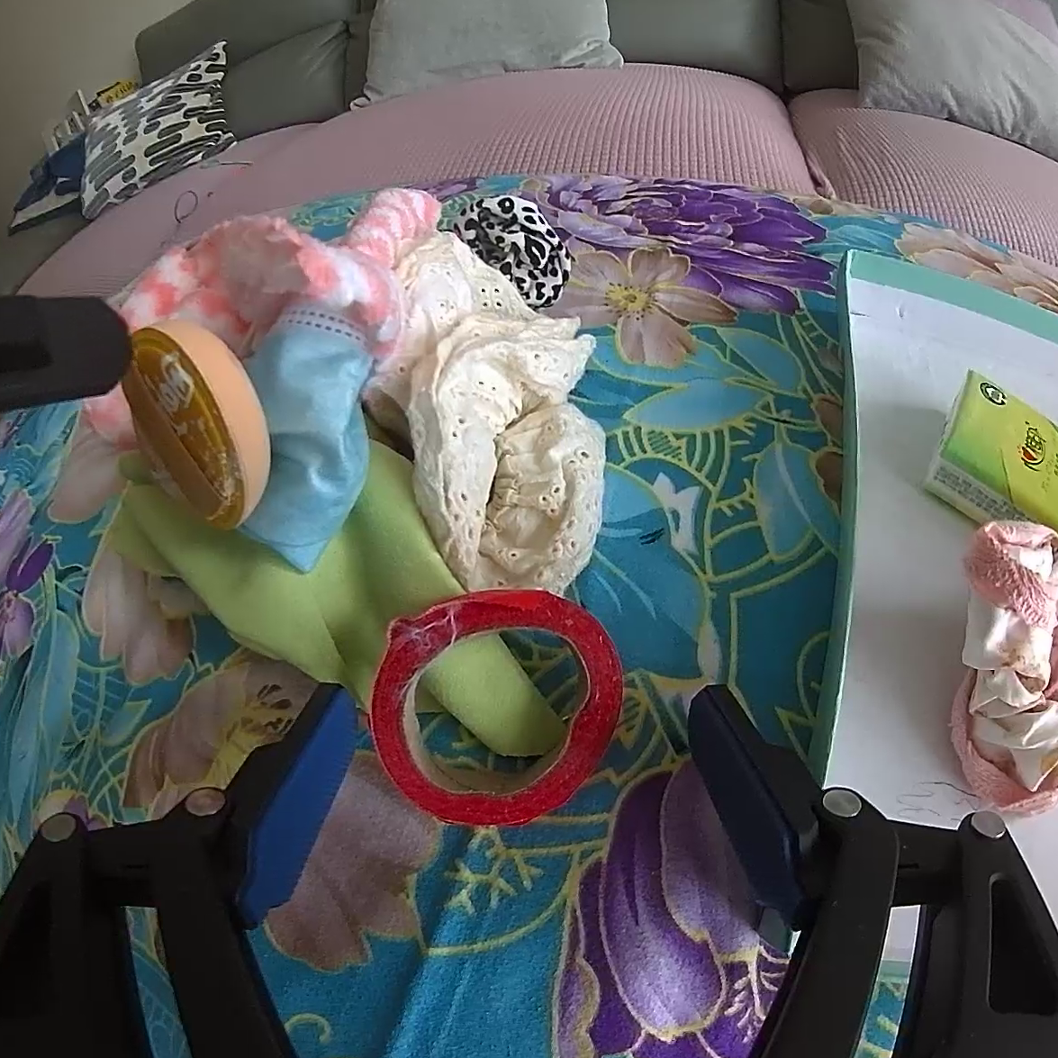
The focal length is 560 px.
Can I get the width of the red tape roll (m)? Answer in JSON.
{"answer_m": 0.055}
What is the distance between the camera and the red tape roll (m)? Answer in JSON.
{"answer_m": 0.117}
